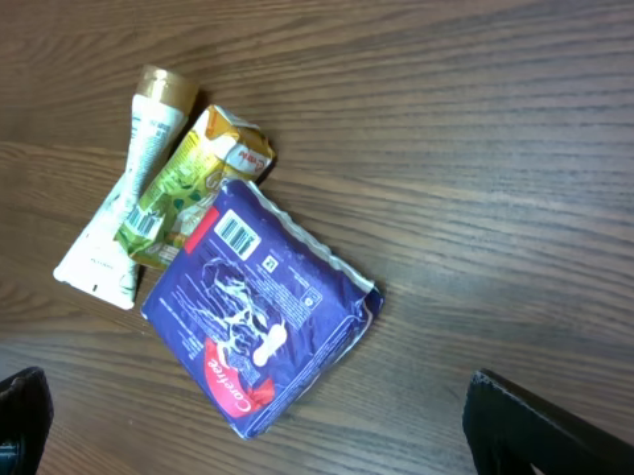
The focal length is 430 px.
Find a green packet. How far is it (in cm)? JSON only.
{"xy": [225, 152], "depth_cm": 29.8}
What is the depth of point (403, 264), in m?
0.286
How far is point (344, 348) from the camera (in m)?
0.262
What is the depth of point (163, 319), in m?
0.309
